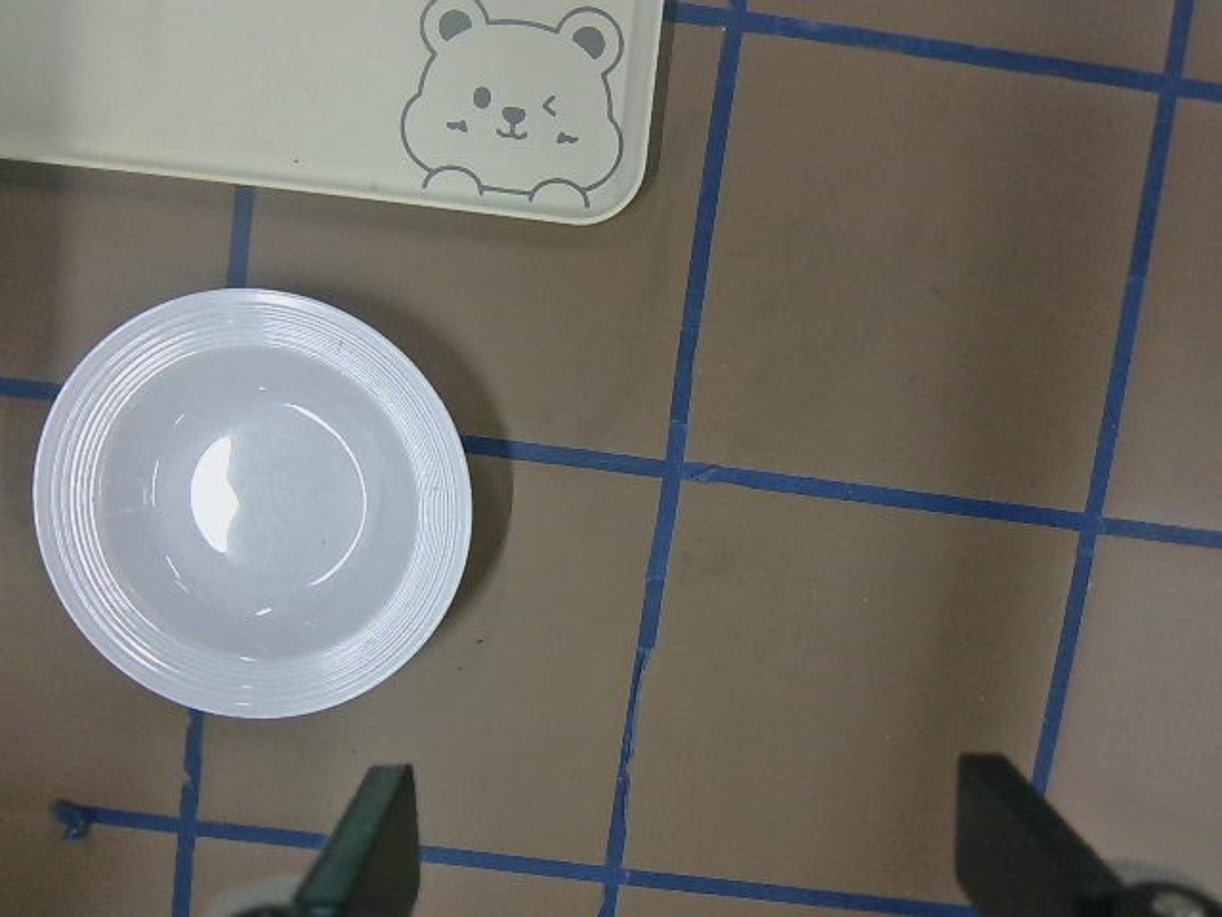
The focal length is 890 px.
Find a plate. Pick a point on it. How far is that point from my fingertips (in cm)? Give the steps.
Where the fingertips would meet: pixel (680, 778), depth: about 16.0 cm
Plate: pixel (252, 488), depth: about 47.8 cm
Forward = object depth - fingertip depth = 47.8 - 16.0 = 31.8 cm
Right of the fingertips: about -20.6 cm
Down from the fingertips: about -4.2 cm
Distance = sqrt(forward^2 + right^2 + down^2) = sqrt(31.8^2 + (-20.6)^2 + (-4.2)^2) = 38.1 cm
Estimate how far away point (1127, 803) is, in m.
0.517
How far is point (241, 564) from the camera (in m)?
0.481
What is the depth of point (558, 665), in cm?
50.0
